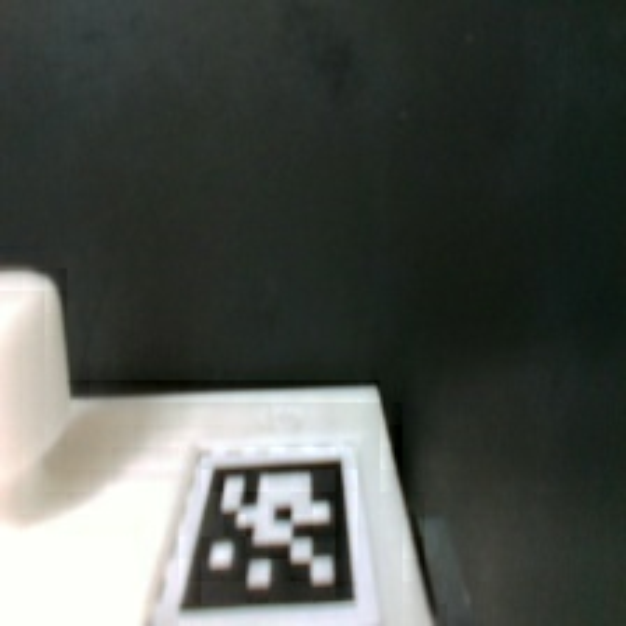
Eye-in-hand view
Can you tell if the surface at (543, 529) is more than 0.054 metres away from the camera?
yes
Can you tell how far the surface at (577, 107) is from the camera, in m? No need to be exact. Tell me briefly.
0.08 metres.
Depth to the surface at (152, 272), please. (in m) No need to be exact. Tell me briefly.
It's roughly 0.09 metres from the lens.
